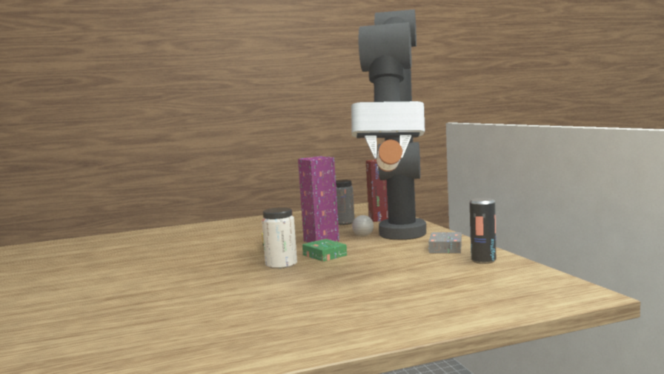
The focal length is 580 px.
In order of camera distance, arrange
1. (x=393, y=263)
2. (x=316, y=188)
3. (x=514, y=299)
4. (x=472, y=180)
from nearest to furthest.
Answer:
(x=514, y=299)
(x=393, y=263)
(x=316, y=188)
(x=472, y=180)

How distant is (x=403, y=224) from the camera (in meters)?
1.502

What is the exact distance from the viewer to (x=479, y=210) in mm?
1219

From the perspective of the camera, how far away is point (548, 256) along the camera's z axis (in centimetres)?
164.9

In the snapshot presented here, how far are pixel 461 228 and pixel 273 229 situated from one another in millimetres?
1011

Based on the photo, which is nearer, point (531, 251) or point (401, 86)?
point (401, 86)

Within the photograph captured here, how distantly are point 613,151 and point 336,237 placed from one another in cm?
69.8

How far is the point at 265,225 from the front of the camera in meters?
1.284

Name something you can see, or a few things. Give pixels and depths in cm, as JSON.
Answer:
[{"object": "bottle", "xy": [389, 155], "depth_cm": 113.4}, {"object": "box", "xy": [319, 199], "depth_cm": 147.0}, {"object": "can", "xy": [482, 230], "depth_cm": 122.2}, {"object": "ball", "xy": [362, 225], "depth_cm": 151.9}]

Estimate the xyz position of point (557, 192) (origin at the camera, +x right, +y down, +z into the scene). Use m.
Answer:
(0.611, 0.015, 1.582)

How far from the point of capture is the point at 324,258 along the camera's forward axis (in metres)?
1.332

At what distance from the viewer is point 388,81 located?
3.922 feet

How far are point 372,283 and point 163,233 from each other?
2.735 ft

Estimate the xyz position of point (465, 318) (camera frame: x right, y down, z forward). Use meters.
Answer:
(0.216, 0.213, 0.944)

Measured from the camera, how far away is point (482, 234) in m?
1.224

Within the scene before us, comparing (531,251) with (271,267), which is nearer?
(271,267)

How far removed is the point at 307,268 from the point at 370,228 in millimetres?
292

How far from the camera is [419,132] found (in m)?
1.193
